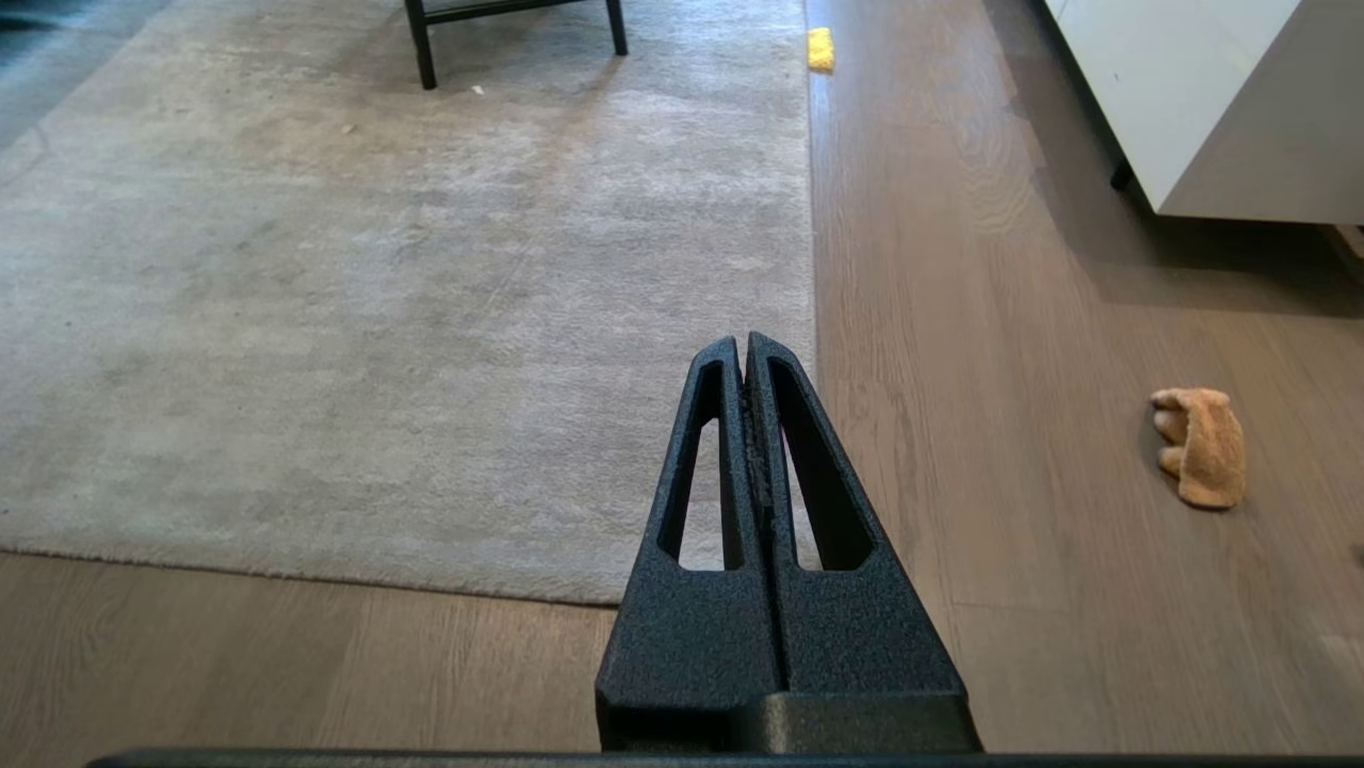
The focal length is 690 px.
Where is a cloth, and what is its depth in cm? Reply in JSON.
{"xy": [1203, 446], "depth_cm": 78.5}
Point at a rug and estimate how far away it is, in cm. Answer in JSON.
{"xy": [426, 298], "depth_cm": 101.0}
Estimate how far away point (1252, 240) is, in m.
1.115
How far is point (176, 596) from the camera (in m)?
0.748
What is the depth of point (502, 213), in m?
1.125
